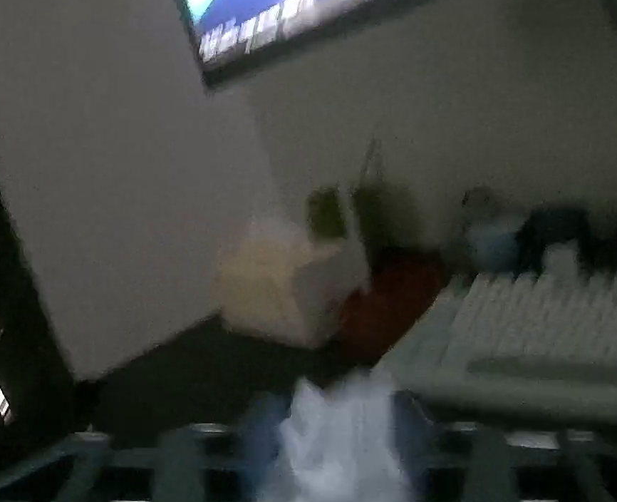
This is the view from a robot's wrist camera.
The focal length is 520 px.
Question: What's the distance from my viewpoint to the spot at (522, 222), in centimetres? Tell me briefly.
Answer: Roughly 48.7 cm from the viewpoint.

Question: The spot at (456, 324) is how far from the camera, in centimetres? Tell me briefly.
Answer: Maybe 37.6 cm.

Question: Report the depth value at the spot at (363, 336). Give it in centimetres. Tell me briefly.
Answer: Close to 44.7 cm.

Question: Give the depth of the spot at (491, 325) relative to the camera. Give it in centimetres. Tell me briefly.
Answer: It's 35.7 cm away.

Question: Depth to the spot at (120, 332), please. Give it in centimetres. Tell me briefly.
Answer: 111.0 cm.

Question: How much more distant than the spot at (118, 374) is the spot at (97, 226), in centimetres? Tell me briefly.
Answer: 52.1 cm, approximately.

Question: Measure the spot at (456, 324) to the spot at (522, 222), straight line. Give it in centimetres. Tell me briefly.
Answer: Roughly 17.0 cm in a straight line.

